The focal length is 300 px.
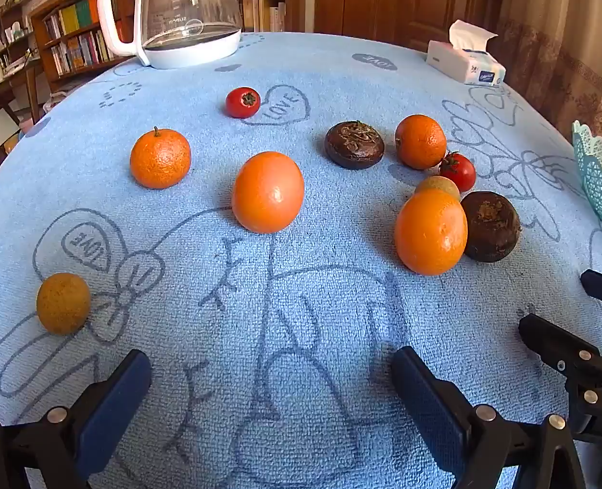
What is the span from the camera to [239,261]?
5.50 inches

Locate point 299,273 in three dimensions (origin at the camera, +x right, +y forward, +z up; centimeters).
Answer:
(-0.1, 13.8, -1.3)

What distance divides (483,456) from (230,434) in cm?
8.3

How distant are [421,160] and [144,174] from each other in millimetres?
180

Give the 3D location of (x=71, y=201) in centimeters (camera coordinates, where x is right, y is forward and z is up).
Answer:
(-15.8, 15.9, 3.4)

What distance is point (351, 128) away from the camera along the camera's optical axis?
0.620 ft

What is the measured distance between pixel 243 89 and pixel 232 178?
98mm

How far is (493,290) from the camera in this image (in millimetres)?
139

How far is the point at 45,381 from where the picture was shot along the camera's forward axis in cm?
8.5

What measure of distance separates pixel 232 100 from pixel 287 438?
233mm

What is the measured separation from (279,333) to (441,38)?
144.0cm

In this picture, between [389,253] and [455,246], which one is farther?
[389,253]

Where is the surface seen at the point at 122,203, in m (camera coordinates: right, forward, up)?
(-0.110, 0.160, 0.028)

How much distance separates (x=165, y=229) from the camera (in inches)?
5.89

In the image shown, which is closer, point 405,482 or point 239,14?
point 405,482

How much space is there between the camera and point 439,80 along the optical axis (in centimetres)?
35.4

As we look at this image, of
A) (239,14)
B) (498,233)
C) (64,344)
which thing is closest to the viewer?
(64,344)

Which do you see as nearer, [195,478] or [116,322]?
[195,478]

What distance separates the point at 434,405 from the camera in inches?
2.90

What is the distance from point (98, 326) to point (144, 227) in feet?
0.206

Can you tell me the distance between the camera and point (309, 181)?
0.182 m

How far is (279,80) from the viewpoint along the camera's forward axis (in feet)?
0.933

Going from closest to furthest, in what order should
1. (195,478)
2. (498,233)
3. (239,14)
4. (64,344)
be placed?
(195,478), (64,344), (498,233), (239,14)
